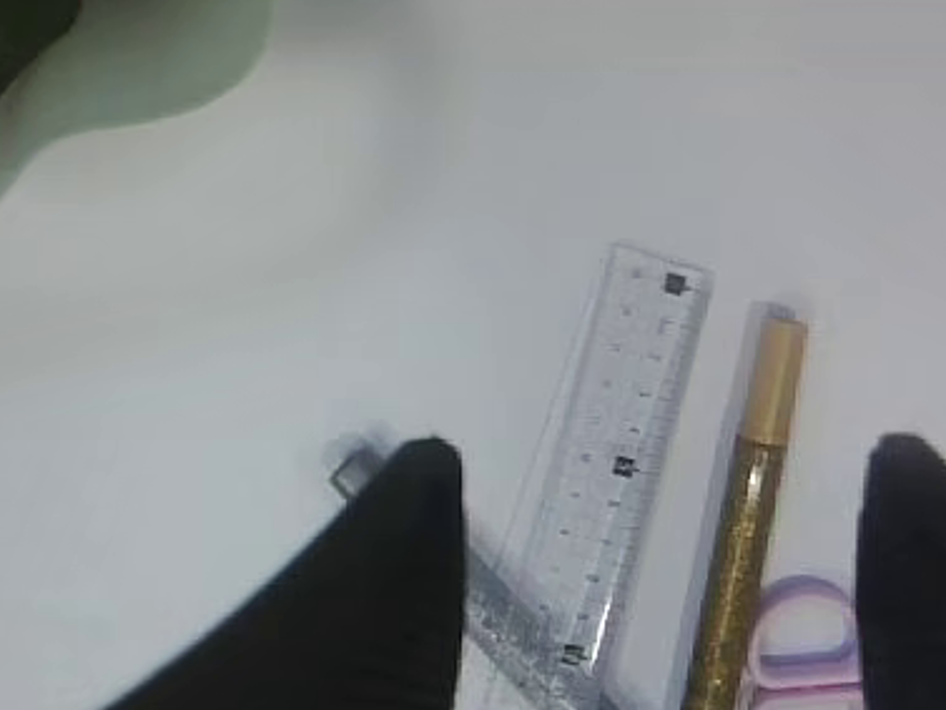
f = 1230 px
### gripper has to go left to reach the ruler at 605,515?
yes

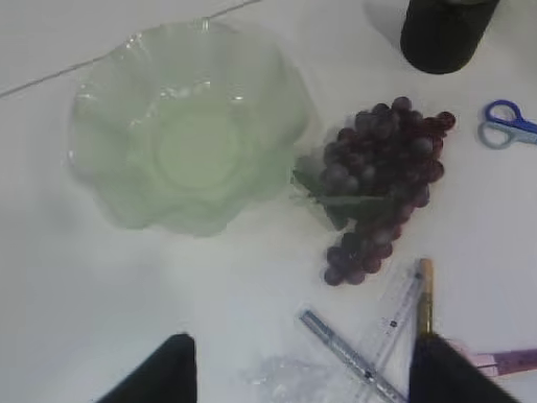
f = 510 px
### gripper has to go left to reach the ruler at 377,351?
no

